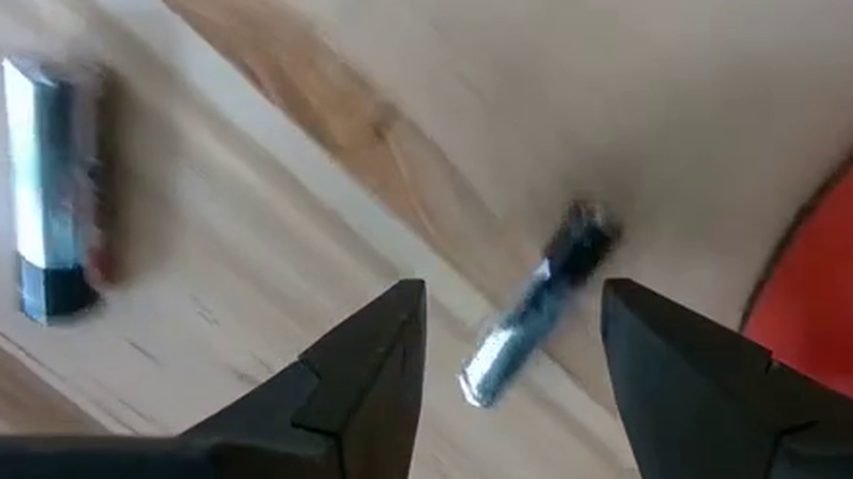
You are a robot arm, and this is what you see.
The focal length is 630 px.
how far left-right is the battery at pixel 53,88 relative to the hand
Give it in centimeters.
8.9 cm left
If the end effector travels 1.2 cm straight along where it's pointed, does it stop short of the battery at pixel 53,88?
Yep
